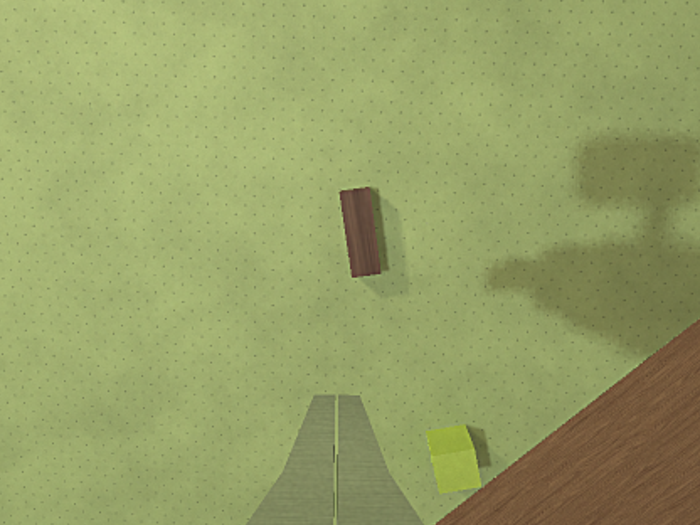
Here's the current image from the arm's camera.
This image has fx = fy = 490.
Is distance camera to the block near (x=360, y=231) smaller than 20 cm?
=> No.
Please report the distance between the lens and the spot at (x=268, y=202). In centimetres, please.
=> 32.7
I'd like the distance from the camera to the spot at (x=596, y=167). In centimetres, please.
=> 31.9
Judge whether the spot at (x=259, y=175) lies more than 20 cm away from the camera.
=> Yes.
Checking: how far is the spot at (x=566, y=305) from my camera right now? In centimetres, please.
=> 34.2
